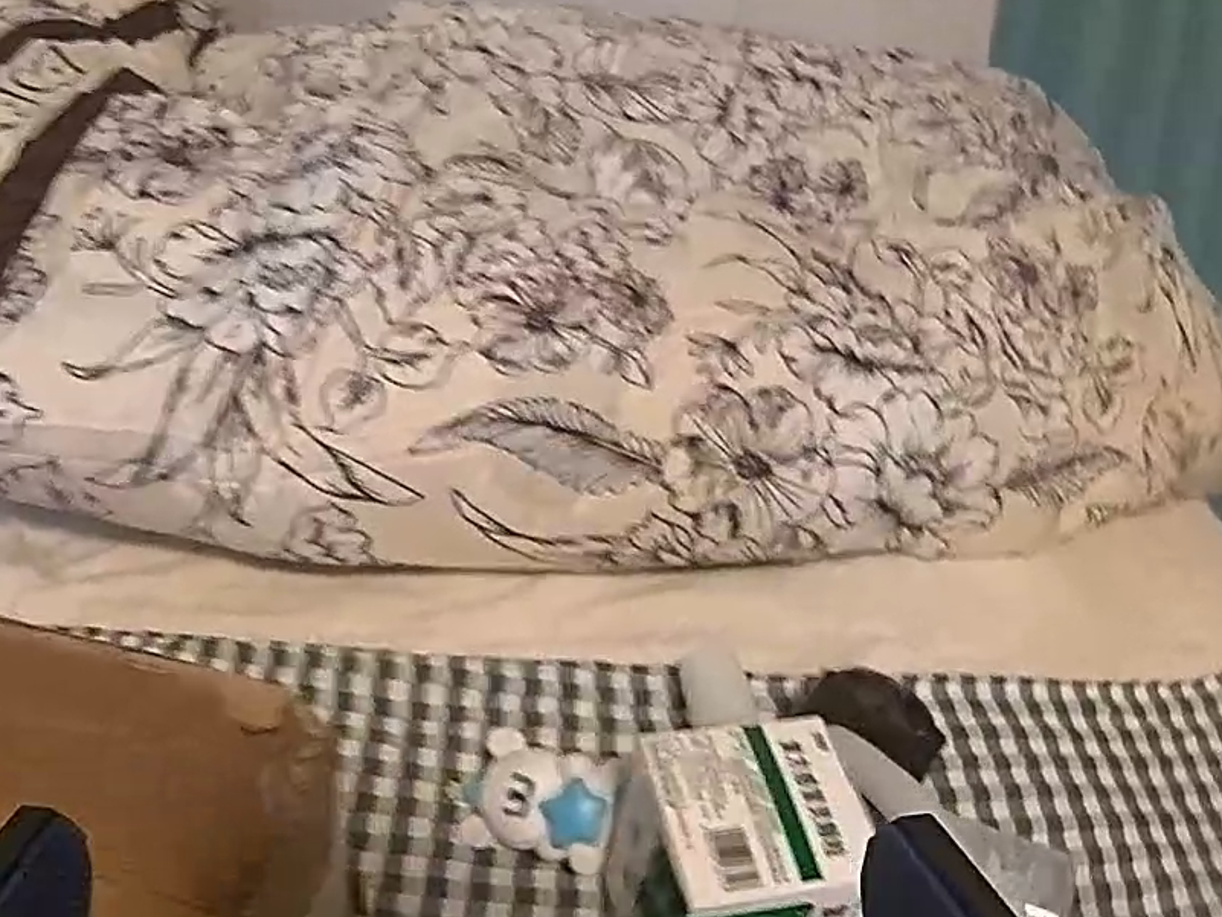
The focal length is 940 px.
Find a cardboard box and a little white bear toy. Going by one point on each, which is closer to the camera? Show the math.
Cardboard box: pixel (742, 830), depth ~ 30.5 cm
Little white bear toy: pixel (548, 803), depth ~ 37.9 cm
Comparison: 30.5 < 37.9
Answer: cardboard box
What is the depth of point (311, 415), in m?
0.496
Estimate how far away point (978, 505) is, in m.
0.535
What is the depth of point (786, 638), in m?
0.512
